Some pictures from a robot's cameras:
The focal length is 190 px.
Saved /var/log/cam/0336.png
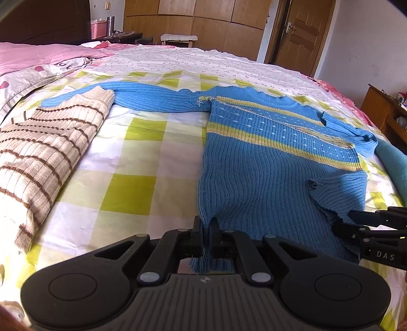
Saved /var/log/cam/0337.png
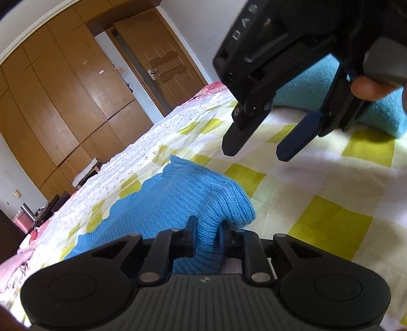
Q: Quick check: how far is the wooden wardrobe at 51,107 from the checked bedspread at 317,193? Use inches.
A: Approximately 98.9 inches.
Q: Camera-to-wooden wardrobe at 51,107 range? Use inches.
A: Its depth is about 61.6 inches.
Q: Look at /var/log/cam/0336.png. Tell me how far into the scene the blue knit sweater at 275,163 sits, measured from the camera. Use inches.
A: Roughly 10.1 inches.
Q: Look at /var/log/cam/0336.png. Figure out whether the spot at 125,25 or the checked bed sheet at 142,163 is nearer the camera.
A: I'd say the checked bed sheet at 142,163.
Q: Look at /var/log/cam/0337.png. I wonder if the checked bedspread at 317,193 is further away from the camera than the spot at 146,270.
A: yes
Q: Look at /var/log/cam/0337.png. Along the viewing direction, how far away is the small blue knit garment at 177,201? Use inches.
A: Approximately 7.4 inches.
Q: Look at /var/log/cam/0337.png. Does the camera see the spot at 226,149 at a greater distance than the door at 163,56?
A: no
